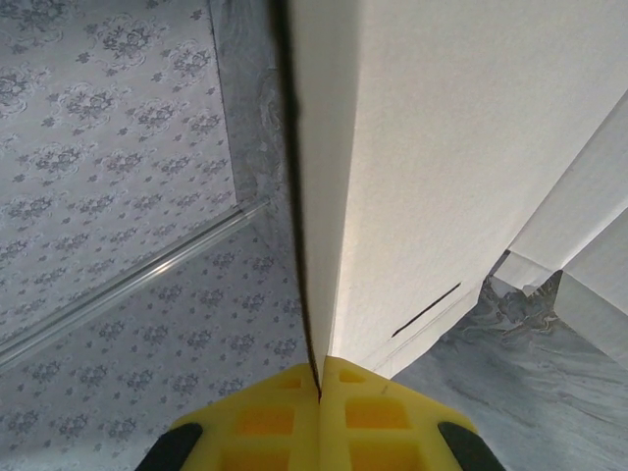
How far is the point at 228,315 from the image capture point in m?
0.797

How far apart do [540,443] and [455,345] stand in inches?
4.39

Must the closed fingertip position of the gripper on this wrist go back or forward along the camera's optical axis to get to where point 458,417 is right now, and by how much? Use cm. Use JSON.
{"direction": "back", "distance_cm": 2.9}

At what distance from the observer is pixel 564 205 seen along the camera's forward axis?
0.637 ft

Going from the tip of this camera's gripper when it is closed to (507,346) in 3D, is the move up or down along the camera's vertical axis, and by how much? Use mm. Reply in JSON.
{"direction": "down", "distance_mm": 56}

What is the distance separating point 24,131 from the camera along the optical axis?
0.410 metres

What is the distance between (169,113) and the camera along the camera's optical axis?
1.705 ft

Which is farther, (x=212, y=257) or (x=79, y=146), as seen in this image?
(x=212, y=257)

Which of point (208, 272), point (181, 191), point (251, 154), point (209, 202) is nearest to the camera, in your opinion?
point (251, 154)

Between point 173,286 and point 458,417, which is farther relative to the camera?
point 173,286

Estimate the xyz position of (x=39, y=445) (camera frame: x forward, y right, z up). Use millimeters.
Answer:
(670, -486, -371)

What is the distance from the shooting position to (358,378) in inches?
3.15

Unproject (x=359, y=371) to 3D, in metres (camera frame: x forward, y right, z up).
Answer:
(0.084, 0.010, -0.030)

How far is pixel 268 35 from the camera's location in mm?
355

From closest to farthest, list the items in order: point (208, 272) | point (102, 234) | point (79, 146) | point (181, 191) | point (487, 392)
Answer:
point (487, 392) < point (79, 146) < point (102, 234) < point (181, 191) < point (208, 272)

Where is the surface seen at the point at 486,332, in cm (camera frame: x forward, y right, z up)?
(32.9, 14.7, -8.3)

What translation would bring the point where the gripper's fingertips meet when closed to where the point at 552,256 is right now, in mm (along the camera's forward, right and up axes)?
(120, 132, 24)

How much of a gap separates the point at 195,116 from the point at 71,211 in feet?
0.742

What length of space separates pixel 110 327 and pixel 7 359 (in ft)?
0.584

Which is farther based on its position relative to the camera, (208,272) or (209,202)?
(208,272)

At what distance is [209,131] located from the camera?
23.77 inches

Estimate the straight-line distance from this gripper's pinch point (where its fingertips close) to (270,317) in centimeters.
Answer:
73.1

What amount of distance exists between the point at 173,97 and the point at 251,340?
489 millimetres

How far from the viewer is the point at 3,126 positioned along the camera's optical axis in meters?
0.392

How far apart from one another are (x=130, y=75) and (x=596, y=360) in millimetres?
513

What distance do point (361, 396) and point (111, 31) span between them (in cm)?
44.9

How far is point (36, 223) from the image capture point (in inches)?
20.60
